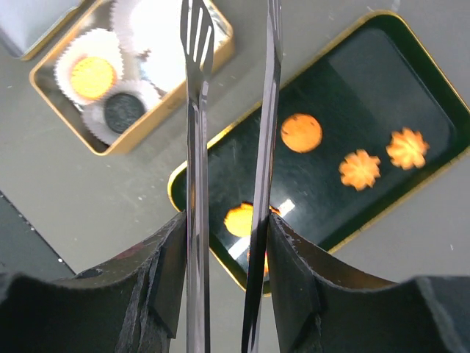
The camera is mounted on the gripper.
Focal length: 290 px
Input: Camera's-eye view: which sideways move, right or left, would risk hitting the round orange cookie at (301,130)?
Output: Right
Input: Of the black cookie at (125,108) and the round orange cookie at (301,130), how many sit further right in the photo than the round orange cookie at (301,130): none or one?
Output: None
